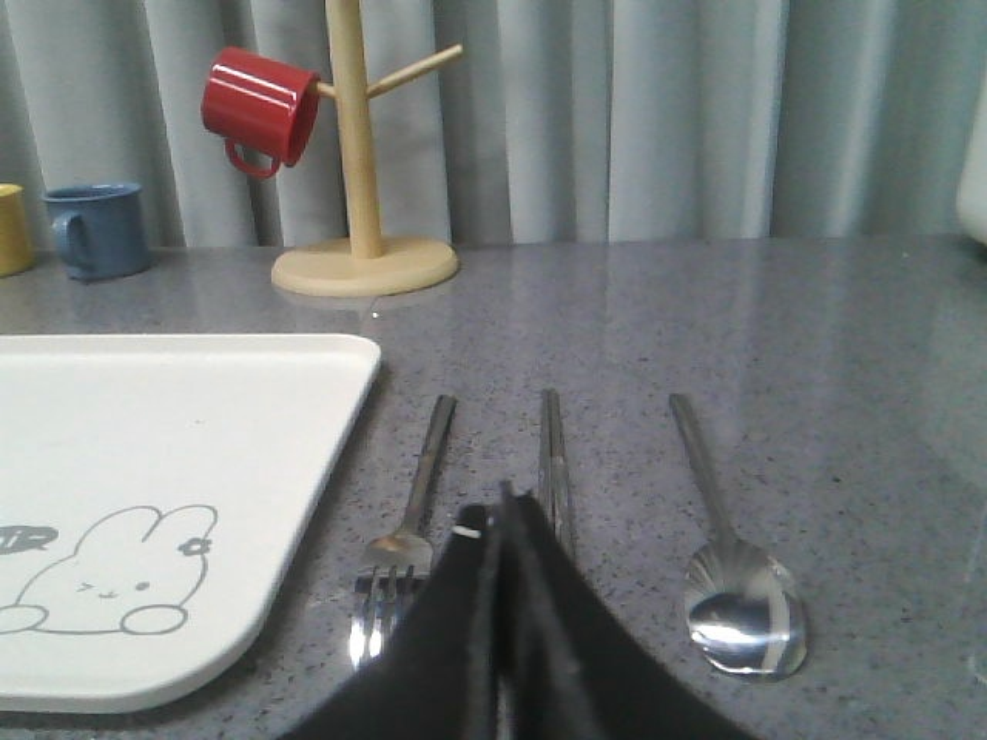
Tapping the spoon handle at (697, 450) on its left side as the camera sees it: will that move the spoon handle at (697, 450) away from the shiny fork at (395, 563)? yes
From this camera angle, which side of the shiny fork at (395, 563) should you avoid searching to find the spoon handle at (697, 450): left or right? left
